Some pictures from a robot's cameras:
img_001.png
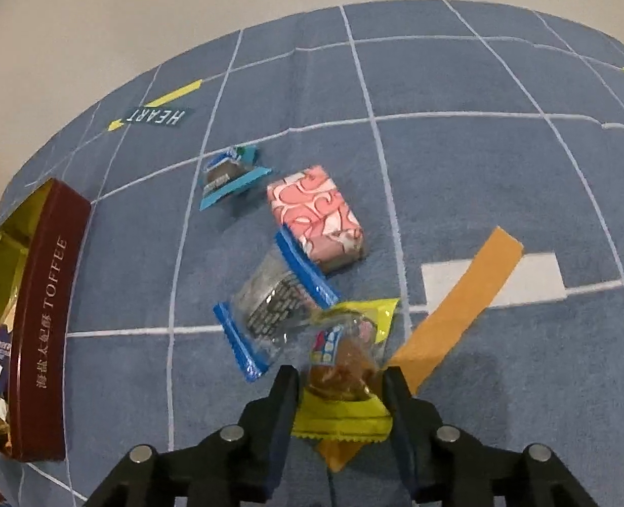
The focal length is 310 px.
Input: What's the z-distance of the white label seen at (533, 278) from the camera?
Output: 12.2 cm
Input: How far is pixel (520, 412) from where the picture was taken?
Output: 9.8 cm
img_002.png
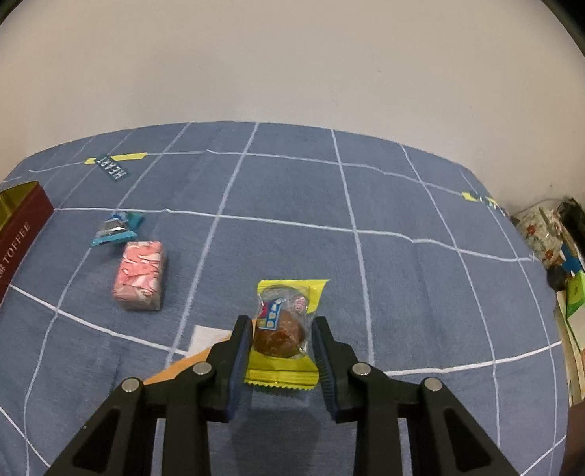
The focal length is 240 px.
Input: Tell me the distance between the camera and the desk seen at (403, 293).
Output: 17.6 cm
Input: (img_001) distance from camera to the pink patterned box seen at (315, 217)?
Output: 13.5 cm
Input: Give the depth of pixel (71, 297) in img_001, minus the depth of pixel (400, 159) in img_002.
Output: -14.7 cm
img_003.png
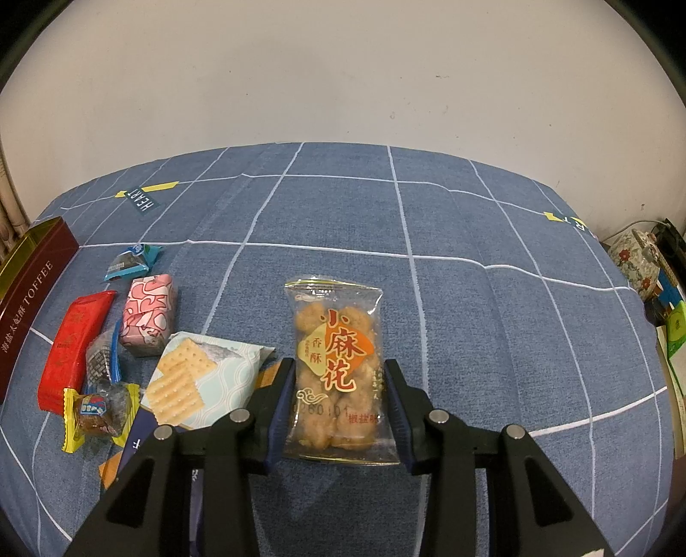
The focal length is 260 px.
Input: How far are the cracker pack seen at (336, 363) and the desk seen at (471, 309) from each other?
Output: 10.0 cm
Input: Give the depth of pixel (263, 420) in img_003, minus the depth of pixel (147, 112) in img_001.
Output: -21.5 cm
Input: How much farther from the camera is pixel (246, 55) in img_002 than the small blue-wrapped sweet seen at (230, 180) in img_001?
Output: 14.2 cm
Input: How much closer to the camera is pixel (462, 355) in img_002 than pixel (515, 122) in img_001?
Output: 2.4 cm
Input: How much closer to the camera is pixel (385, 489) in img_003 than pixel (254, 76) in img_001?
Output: 16.0 cm
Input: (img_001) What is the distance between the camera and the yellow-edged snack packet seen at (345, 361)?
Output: 9.8 cm
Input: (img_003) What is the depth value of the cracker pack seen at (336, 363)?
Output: 11.1 cm
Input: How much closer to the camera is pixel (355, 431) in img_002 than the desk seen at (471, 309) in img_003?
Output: 5.2 cm
